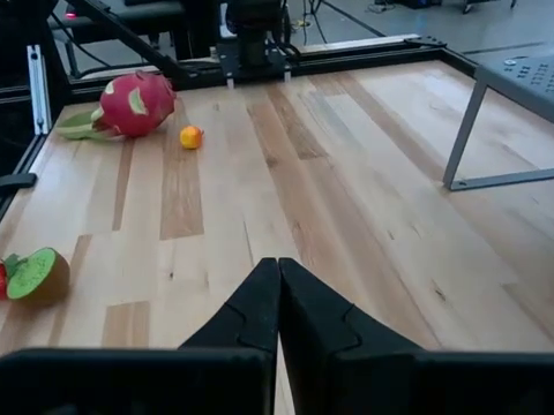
Q: From the camera's angle, does the orange fruit seen at (192,134) head right if it's pushed away from the kiwi seen at (38,284)?
A: yes
Q: After mirroring the image left-to-right, would the kiwi seen at (38,284) sit to the left or right of the orange fruit seen at (192,134)?
A: right
Q: Suppose a person claims the orange fruit seen at (192,134) is closer to the lens than the kiwi seen at (38,284). Is that person right or wrong?
A: wrong
